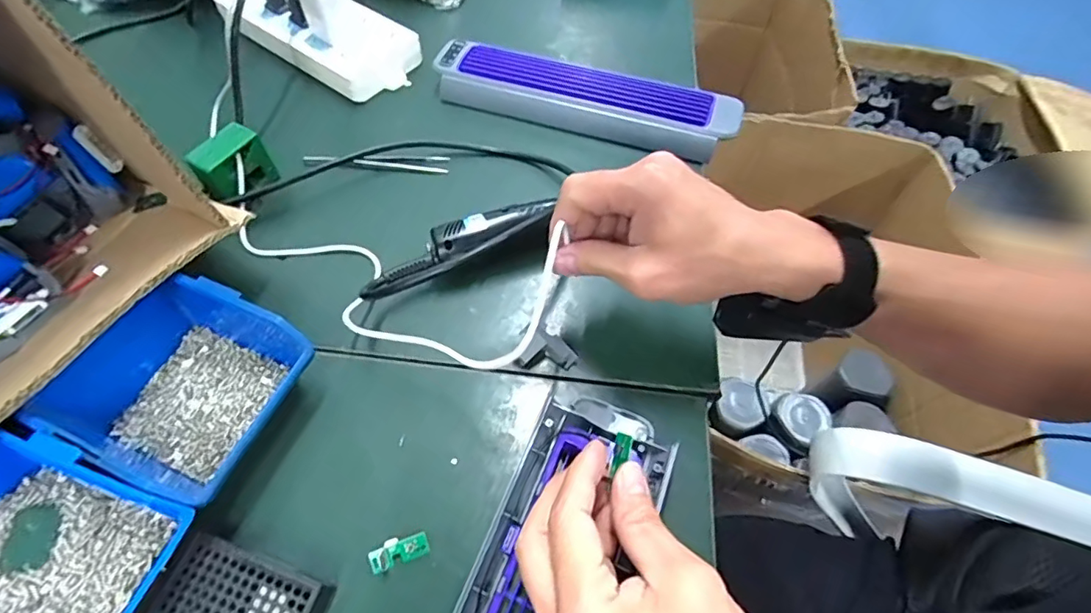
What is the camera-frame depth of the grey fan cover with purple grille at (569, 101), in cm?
52.1
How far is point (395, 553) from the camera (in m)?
0.314
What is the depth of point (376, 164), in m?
0.484
